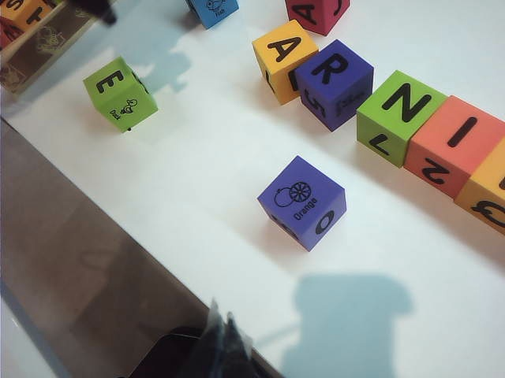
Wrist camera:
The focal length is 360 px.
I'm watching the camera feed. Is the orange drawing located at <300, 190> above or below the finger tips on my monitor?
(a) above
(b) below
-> (a) above
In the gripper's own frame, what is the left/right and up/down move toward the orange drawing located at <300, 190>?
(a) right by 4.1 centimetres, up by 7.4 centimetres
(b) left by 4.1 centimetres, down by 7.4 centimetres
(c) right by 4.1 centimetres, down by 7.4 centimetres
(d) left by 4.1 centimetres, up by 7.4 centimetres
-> (c) right by 4.1 centimetres, down by 7.4 centimetres
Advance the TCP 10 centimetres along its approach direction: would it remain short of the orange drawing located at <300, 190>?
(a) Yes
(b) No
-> (a) Yes
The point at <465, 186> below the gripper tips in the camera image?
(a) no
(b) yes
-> (a) no
